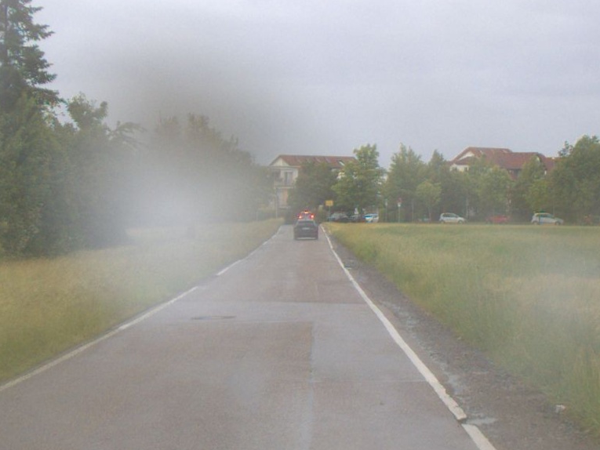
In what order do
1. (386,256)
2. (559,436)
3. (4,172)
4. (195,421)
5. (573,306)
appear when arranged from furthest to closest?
1. (4,172)
2. (386,256)
3. (573,306)
4. (195,421)
5. (559,436)

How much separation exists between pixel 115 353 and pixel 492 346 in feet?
15.6

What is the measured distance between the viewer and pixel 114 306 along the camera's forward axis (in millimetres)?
23858

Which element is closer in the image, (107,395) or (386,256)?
(107,395)

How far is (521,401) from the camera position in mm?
10861

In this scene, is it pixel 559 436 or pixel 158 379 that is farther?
pixel 158 379

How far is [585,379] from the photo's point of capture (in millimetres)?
10216

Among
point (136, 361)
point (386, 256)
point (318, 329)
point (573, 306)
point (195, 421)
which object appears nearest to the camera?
point (195, 421)

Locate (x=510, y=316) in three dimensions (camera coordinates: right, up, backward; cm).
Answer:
(262, -109, -1568)

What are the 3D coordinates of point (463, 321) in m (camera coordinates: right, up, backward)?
(2.32, -1.30, -17.90)

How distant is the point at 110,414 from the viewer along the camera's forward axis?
34.8ft

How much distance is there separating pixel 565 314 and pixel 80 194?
47.7 meters

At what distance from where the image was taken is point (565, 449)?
857cm

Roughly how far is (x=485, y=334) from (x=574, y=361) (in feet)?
15.9

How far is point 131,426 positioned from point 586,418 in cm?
352

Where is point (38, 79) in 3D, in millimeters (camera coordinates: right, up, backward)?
(-12030, 6392, -58731)

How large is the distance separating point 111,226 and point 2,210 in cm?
2195

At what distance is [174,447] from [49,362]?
6.76 m

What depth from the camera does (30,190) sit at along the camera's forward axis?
51.9 metres

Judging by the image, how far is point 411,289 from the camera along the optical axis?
28642 mm

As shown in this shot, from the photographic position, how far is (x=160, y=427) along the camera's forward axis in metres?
9.71

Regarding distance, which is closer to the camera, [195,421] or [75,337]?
[195,421]

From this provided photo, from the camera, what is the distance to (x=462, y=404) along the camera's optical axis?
422 inches
